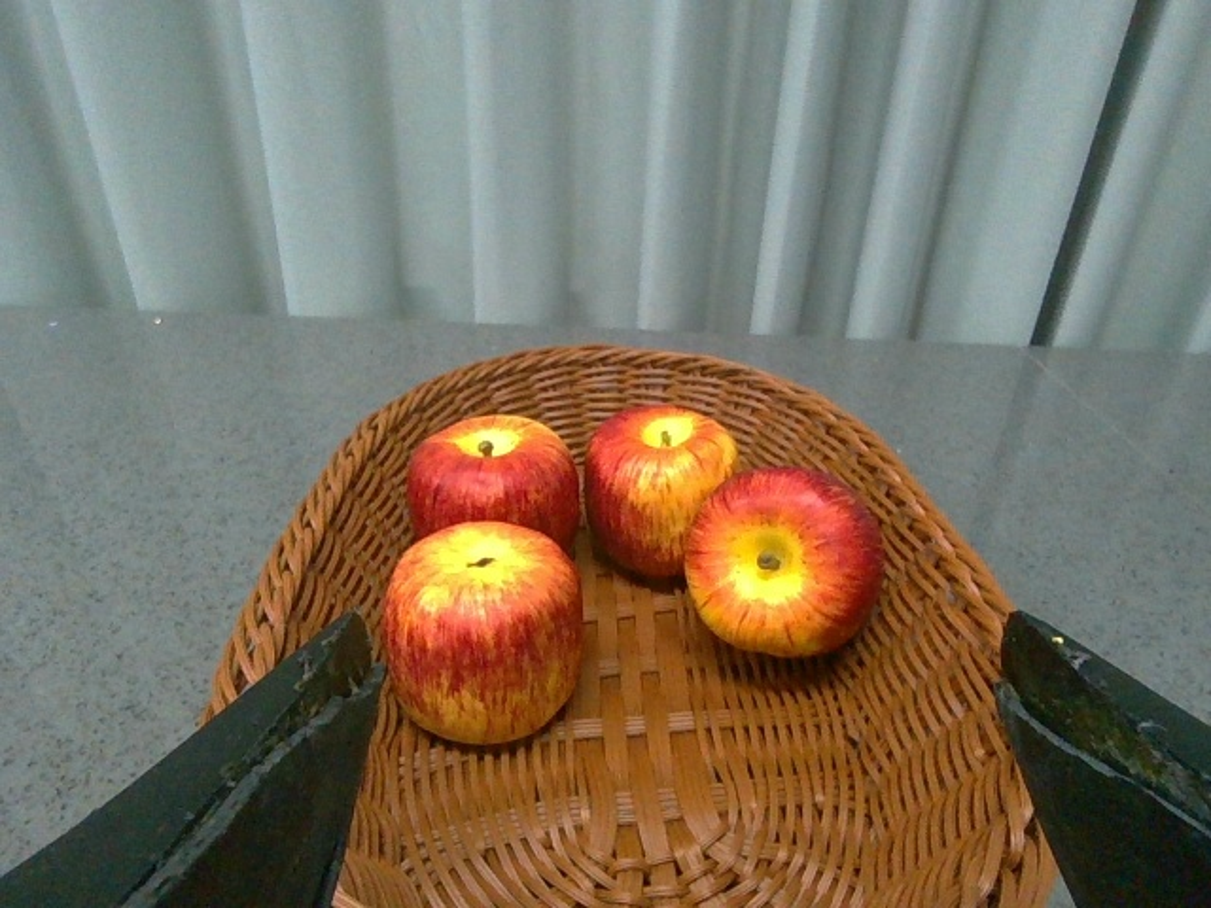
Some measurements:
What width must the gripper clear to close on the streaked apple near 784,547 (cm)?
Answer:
6.8
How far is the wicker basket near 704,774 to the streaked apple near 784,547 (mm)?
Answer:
81
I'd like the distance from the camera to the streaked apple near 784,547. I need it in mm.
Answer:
260
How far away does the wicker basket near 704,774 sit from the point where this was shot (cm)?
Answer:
25.1
